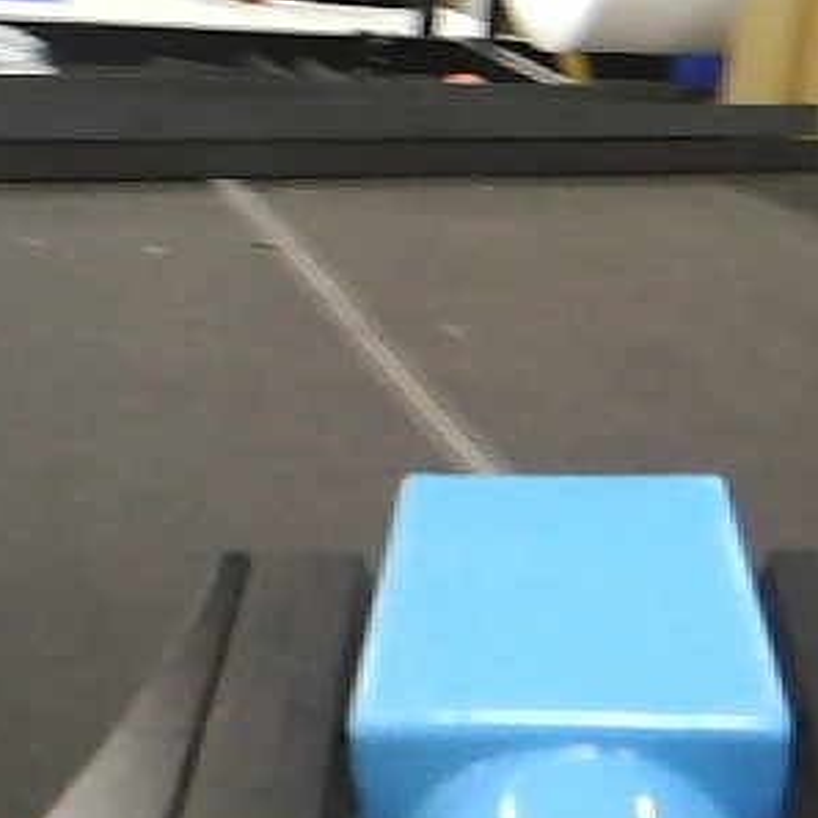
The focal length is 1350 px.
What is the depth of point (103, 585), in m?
0.67
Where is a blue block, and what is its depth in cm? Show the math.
Position in the image: (568, 676)
Opposite edges: (351, 731), (789, 731)
Span in pixels = 789 - 351 = 438 px
Physical span ~ 2.8 cm
Distance = focal length * physical span / span in pixels = 1350 * 2.8 / 438 = 8.6 cm
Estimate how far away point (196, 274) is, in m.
1.06
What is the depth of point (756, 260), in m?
1.32
